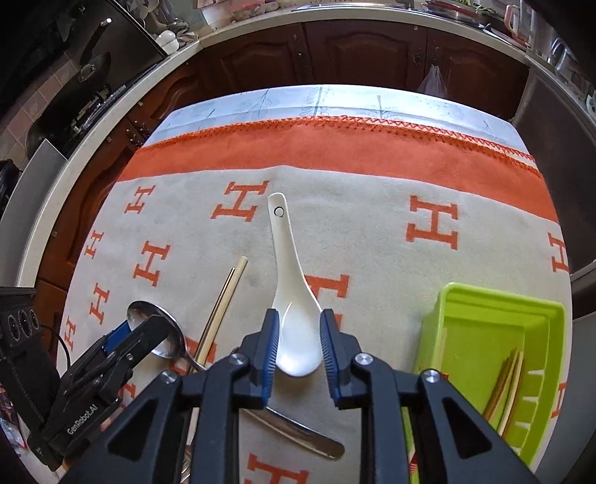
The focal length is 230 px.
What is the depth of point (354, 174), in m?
0.193
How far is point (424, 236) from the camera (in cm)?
15.8
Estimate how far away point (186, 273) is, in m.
0.188
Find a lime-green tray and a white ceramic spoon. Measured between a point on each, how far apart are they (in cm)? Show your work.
Lime-green tray: pixel (481, 325), depth ≈ 12.1 cm
White ceramic spoon: pixel (298, 348), depth ≈ 13.6 cm
Offset in the image plane ≈ 13.2 cm
Depth offset = 13.6 - 12.1 = 1.5 cm
Distance = sqrt(offset in the image plane^2 + depth offset^2) = sqrt(13.2^2 + 1.5^2) = 13.3 cm
